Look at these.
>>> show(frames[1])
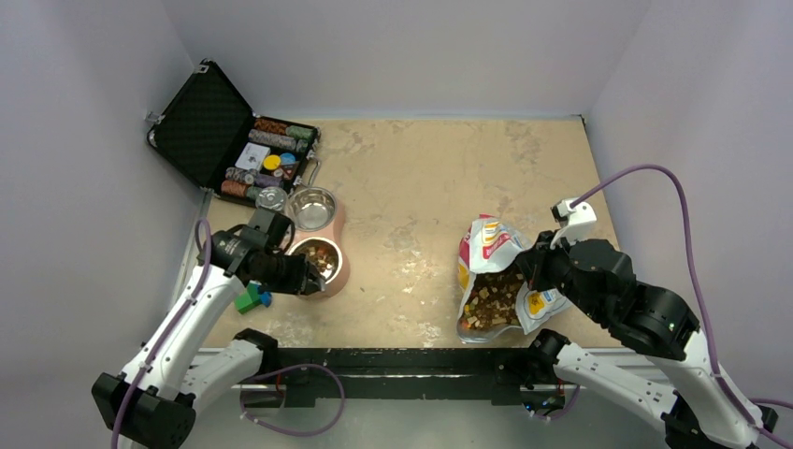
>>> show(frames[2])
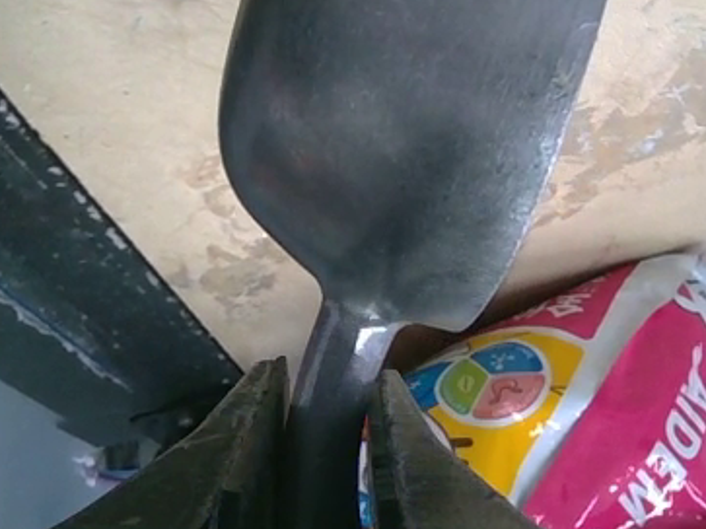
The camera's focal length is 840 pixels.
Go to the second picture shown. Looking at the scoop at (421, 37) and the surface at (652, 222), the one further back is the surface at (652, 222).
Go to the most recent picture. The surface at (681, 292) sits 49 cm from the camera.
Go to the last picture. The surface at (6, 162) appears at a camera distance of 31 cm.
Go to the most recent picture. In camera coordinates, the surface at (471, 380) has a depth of 47 cm.
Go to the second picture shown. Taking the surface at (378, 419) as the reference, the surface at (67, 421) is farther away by 43 cm.
